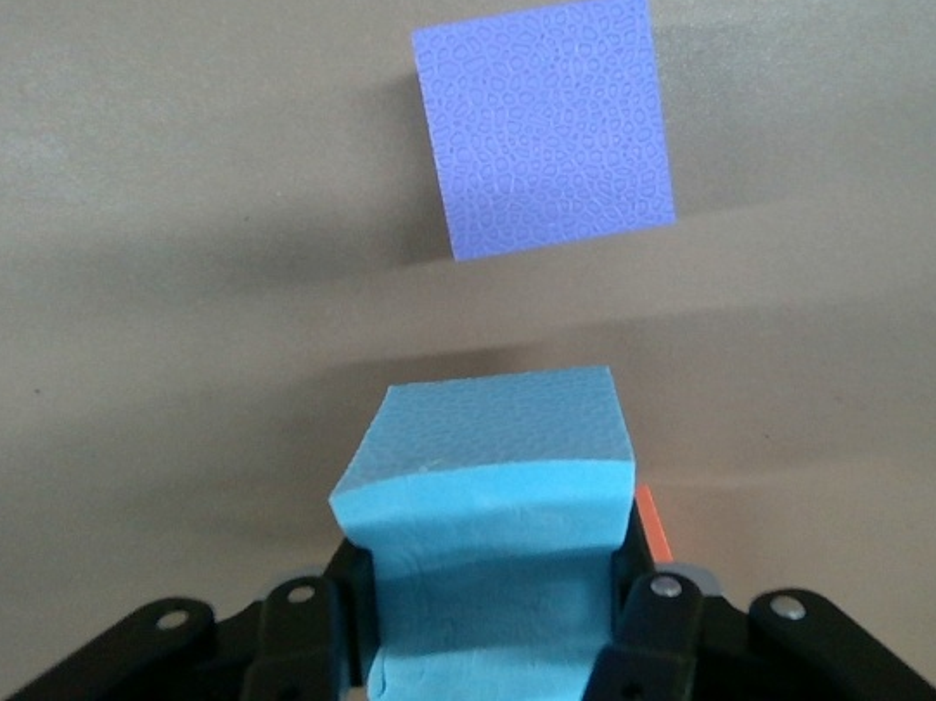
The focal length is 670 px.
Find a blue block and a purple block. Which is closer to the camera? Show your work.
Blue block: pixel (485, 492), depth: about 12.5 cm
Purple block: pixel (538, 96), depth: about 16.7 cm
Compare the depths: 12.5 < 16.7
Closer to the camera: blue block
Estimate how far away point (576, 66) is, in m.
0.17
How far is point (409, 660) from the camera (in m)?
0.13
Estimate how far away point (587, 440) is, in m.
0.14
